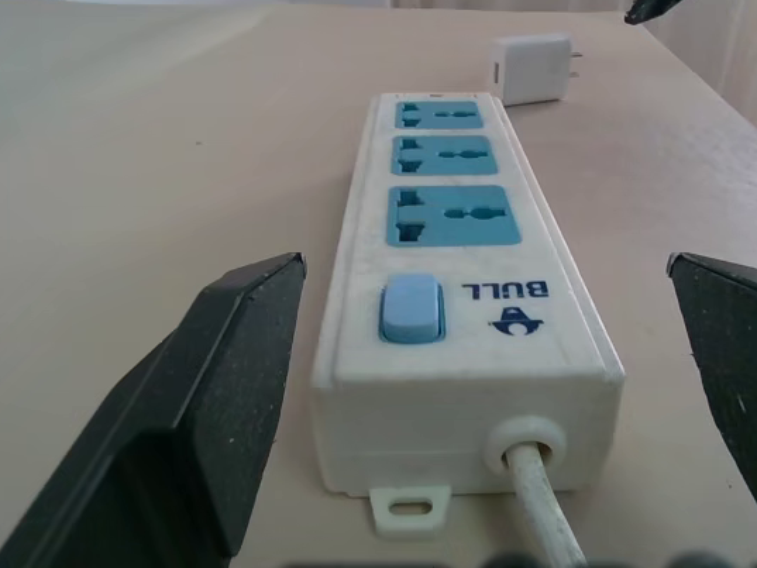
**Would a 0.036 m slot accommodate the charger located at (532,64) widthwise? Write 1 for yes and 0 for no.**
0

